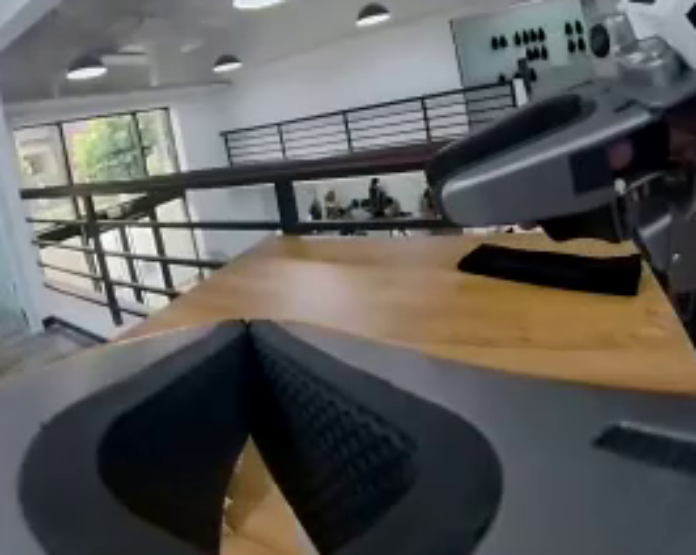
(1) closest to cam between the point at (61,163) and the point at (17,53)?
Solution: point at (17,53)
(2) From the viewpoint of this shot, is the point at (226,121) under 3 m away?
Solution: no
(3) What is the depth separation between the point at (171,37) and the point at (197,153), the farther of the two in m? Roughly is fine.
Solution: 2.2
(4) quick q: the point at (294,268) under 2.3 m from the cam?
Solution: yes
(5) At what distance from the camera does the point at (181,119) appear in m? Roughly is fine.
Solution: 6.7
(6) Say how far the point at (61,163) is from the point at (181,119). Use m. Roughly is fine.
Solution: 2.5
